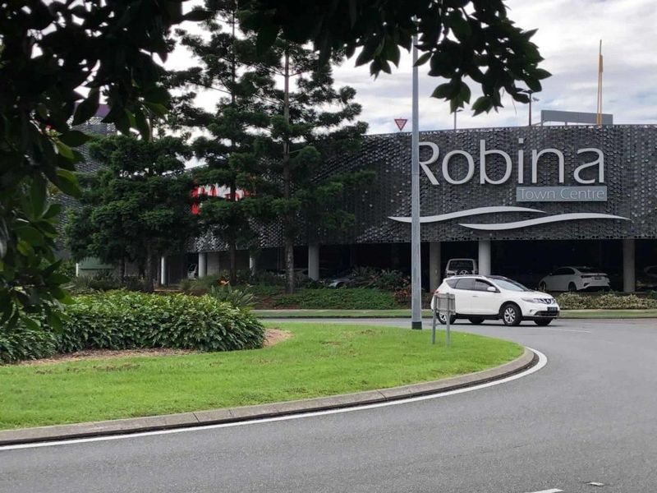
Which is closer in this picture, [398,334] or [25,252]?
[25,252]

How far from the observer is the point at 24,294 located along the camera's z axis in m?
3.29

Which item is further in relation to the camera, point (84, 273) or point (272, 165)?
point (84, 273)

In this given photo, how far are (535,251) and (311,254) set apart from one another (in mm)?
17969

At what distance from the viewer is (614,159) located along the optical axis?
1503 inches

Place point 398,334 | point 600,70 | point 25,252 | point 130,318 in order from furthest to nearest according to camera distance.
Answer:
point 600,70 → point 398,334 → point 130,318 → point 25,252

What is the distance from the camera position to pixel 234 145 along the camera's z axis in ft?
122

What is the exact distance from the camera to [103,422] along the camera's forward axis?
8.27 metres

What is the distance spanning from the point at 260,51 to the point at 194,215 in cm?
3549

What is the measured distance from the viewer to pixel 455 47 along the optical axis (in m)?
3.95

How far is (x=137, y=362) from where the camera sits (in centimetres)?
1255

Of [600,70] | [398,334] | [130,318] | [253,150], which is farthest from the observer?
[600,70]

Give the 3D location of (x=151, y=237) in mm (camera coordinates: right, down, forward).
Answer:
(-8899, -434, 39250)

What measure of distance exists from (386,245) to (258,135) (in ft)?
62.0

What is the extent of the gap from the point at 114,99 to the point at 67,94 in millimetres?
213

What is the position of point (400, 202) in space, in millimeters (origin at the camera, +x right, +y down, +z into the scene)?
(3725, -2278, 40469)

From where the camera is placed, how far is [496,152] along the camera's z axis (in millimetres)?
38875

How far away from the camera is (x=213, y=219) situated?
37.2 metres

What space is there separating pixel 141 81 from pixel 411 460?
4.86 metres

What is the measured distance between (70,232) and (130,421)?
115 ft

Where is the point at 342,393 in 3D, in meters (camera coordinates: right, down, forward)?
(0.18, 1.92, 10.15)

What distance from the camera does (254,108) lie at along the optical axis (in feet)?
122

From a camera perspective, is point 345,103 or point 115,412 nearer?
point 115,412
